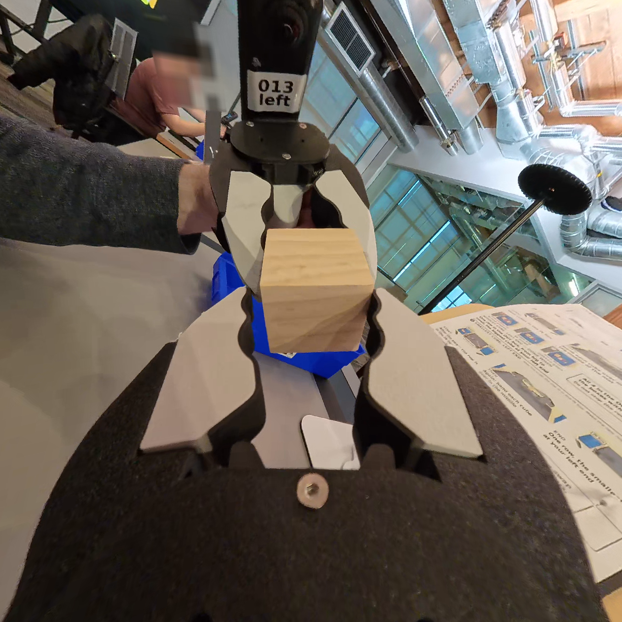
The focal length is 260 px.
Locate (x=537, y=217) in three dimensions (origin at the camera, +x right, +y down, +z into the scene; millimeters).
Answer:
(2545, -1045, 2927)

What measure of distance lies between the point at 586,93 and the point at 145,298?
14.073 ft

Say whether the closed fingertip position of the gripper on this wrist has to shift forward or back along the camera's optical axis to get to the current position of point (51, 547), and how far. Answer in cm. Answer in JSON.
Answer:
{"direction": "back", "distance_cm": 9.8}

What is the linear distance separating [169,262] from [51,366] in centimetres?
30.3

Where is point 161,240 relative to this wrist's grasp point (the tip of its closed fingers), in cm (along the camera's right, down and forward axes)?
(-17.0, -6.9, 15.1)

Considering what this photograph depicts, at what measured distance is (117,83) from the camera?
4.735ft

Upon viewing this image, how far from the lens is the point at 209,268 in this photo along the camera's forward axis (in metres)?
0.593

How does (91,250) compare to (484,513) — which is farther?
(91,250)

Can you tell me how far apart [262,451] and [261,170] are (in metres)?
0.298

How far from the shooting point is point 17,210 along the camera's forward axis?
0.253 metres

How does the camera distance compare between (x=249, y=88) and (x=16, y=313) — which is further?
(x=16, y=313)

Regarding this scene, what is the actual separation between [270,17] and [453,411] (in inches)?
8.02

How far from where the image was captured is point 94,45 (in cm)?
143.4

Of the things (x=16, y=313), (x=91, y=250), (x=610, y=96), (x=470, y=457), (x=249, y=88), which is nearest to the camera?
(x=470, y=457)

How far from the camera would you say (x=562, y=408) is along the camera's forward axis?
29.5 centimetres

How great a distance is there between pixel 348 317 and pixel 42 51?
233.8 cm

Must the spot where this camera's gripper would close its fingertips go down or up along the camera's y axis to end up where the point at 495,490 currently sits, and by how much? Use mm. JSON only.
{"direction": "down", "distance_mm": 47}

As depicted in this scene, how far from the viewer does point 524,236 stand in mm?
3734

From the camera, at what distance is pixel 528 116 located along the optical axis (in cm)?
243.9

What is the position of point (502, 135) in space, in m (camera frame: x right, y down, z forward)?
(2.108, -1.934, 2.871)

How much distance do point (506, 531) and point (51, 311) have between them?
1.255 ft

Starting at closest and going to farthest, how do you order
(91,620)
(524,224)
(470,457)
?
(91,620) → (470,457) → (524,224)

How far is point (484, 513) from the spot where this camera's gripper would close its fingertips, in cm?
11.1

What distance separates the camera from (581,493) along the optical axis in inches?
9.15

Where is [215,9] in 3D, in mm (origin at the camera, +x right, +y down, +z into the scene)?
(-1270, -4030, 3485)

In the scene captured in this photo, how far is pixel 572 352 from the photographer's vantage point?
0.359 m

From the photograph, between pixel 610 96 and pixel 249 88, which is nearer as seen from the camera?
pixel 249 88
